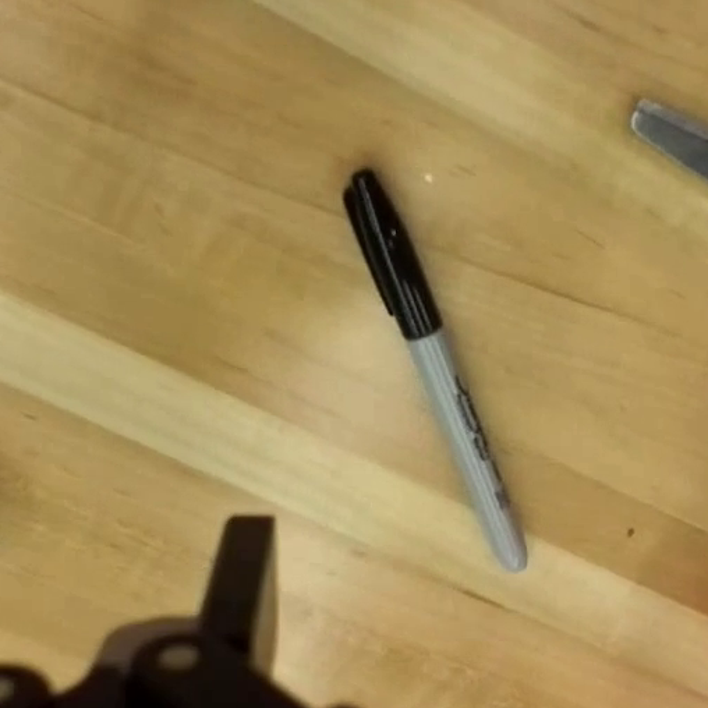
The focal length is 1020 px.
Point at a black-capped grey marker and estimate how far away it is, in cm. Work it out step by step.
Pixel: (456, 389)
Edge pixels: (356, 172), (518, 571)
Size in the image = √((518 - 356)² + (571 - 172)²) = 431 px
Actual size ≈ 13.8 cm
Depth = focal length · actual size / size in the image = 1020 · 13.8 / 431 = 32.7 cm
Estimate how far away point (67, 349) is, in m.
0.312
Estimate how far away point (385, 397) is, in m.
0.323
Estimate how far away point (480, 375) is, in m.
0.323
